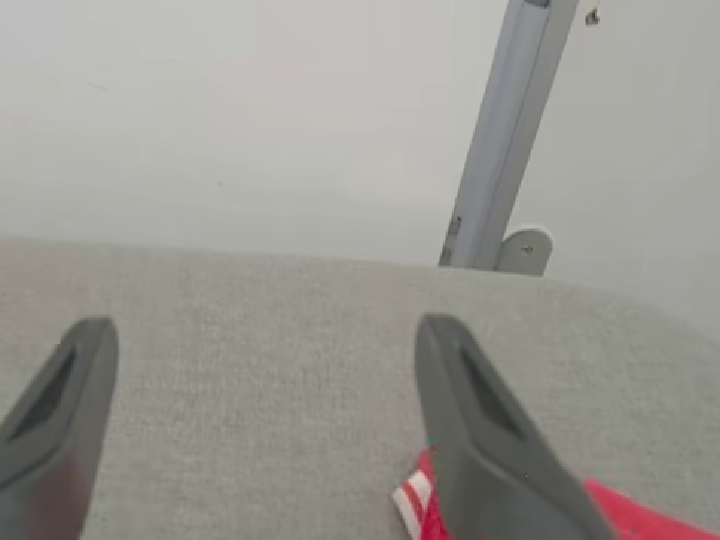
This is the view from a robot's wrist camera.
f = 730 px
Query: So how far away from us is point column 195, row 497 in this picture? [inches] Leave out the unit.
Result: 10
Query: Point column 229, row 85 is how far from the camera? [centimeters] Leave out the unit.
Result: 51
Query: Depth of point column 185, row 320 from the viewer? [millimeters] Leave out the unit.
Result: 341
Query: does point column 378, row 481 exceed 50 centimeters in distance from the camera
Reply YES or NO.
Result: NO
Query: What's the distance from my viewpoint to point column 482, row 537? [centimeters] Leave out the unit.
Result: 9
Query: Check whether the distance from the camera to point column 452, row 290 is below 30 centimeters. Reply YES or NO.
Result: NO
